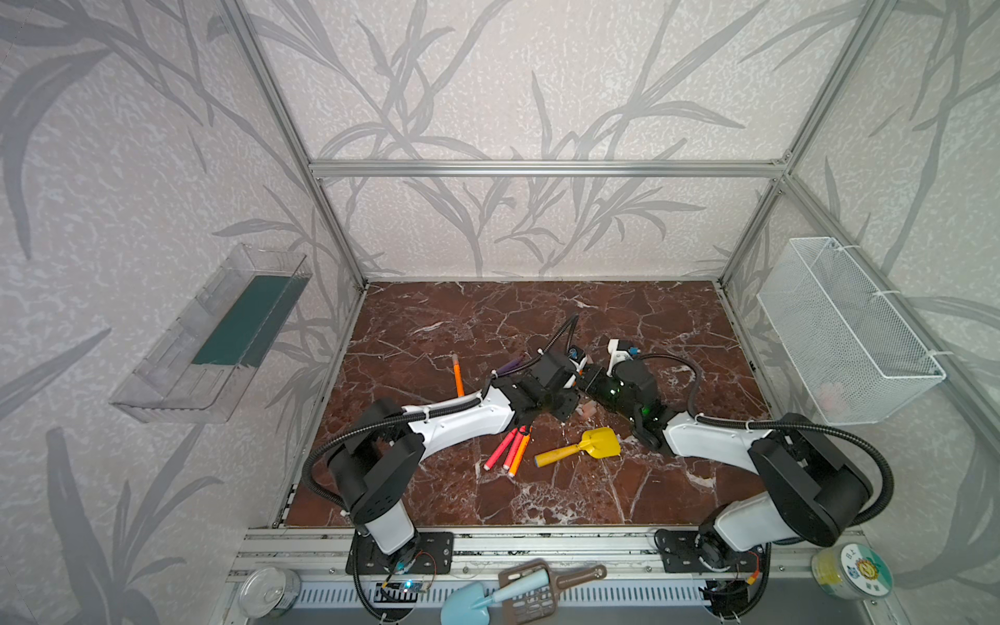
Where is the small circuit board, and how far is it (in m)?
(413, 587), 0.715 m
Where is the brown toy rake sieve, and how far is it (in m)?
(511, 573), 0.729 m
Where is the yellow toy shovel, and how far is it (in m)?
(601, 442), 0.898 m
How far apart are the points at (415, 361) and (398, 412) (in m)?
0.583
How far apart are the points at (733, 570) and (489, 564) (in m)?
0.465
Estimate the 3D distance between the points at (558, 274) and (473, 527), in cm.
77.5
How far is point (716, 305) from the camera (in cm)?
118.2
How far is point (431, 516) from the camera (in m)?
0.801
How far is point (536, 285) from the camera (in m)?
1.232
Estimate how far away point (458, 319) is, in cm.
114.7
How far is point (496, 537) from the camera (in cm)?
78.3
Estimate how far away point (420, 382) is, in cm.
100.7
